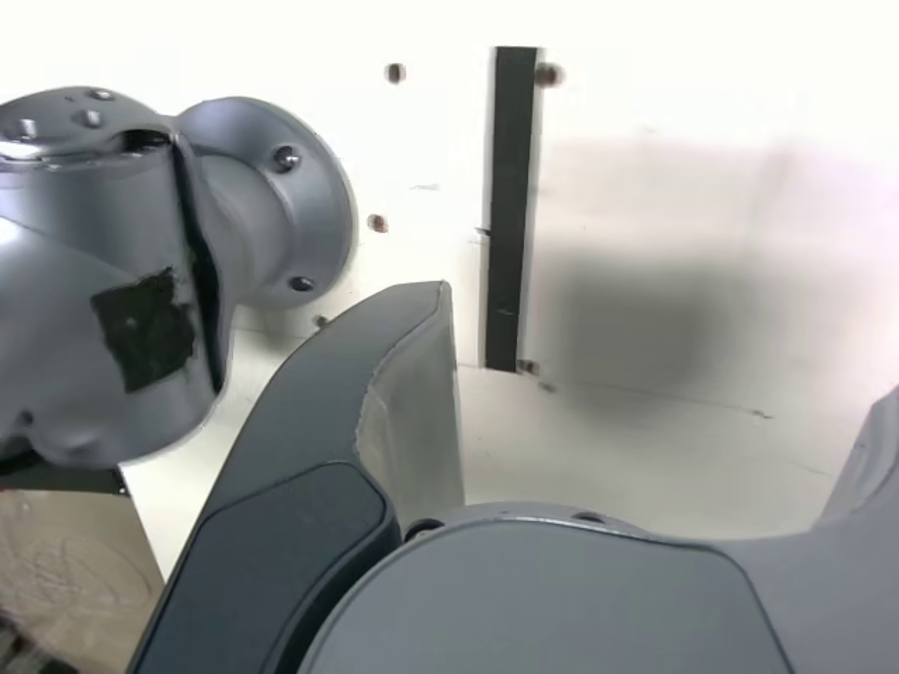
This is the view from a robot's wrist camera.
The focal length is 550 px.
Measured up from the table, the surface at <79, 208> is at 12 cm.
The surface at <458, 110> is 0 cm above the table.
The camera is 24 cm above the table.
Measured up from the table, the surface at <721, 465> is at 0 cm.
